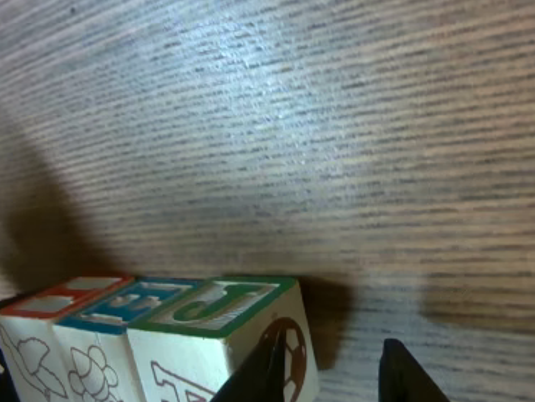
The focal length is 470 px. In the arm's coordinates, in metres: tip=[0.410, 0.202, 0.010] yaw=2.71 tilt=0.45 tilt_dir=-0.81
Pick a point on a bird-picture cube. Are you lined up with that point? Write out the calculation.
Bird-picture cube: pixel (196, 336)
Where the gripper would land: (364, 314)
Gap right in the picture ~ -0.026 m
Gap up in the picture ~ 0.004 m
Picture right, in the arm's axes = (cos(yaw), sin(yaw)) = (cos(2.71), sin(2.71)) = (-0.908, 0.418)
Picture up, in the arm's axes = (-sin(yaw), cos(yaw)) = (-0.418, -0.908)
Move = gap right * picture right + gap up * picture up = -0.026 * (-0.908, 0.418) + 0.004 * (-0.418, -0.908) = (0.022, -0.014) m
Goal = tip + move = (0.410, 0.202) + (0.022, -0.014) = (0.432, 0.188) m
Length of the move = sqrt(0.022**2 + (-0.014)**2) = 0.026 m
Lined up (within 0.02 m)? 0.026 >= 0.02, so no
